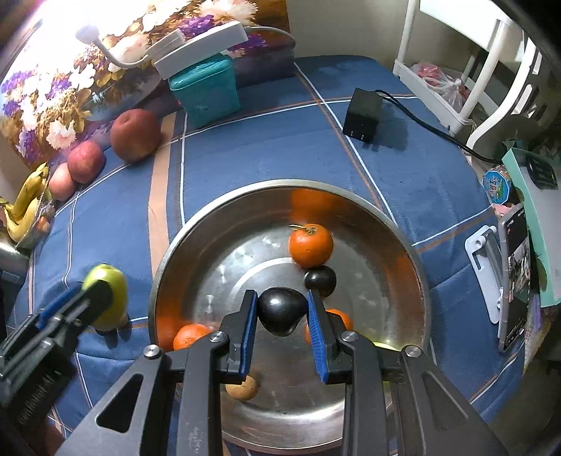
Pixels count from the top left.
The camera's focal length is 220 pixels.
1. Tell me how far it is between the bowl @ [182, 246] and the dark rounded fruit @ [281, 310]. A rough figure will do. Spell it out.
eleven centimetres
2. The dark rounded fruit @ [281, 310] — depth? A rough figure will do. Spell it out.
eleven centimetres
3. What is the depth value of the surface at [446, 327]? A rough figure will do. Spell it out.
sixteen centimetres
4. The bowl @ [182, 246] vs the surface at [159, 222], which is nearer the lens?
the bowl @ [182, 246]
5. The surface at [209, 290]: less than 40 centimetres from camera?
yes
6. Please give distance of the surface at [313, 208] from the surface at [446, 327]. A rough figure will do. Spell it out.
nineteen centimetres
